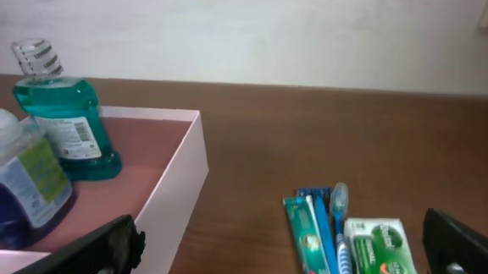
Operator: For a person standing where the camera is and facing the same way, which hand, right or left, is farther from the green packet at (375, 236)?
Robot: Left
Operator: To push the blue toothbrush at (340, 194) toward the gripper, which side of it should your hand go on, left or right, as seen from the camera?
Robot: Right
